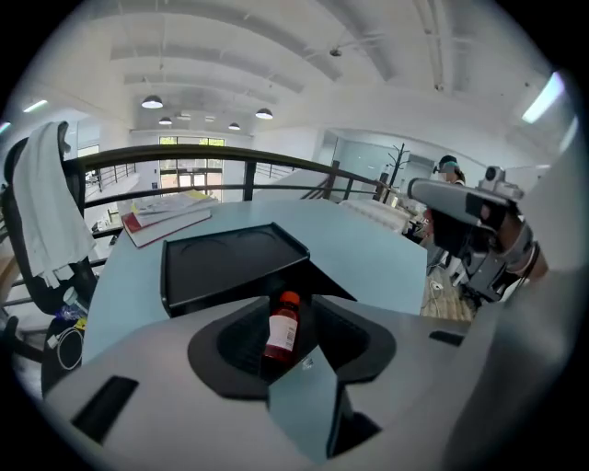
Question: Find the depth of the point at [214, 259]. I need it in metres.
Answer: 0.207 metres

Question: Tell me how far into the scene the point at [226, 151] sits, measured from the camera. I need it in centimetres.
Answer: 65.5 centimetres

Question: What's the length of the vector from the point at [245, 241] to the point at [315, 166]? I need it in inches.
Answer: 43.6 inches

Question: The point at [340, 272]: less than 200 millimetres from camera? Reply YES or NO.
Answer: NO

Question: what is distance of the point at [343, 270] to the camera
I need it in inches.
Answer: 14.1 inches

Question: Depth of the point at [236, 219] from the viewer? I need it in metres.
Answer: 0.522 metres

